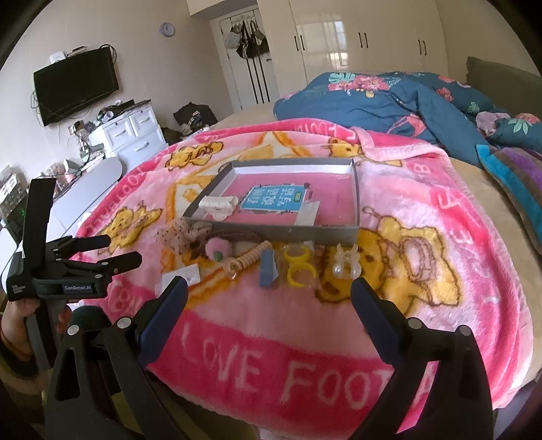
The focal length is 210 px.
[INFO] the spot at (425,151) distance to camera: 411 mm
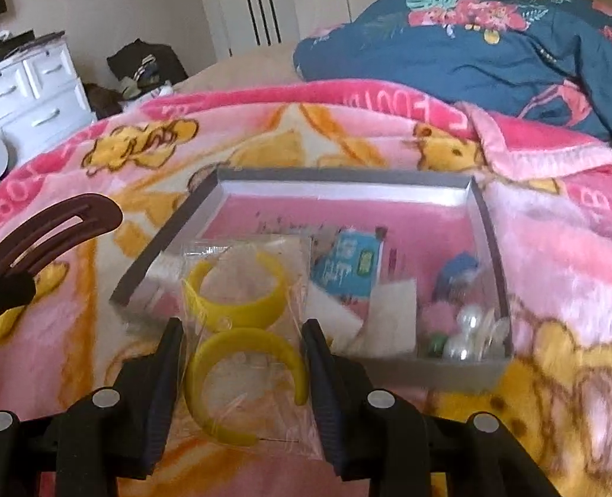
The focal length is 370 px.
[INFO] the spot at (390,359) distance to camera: 212 mm
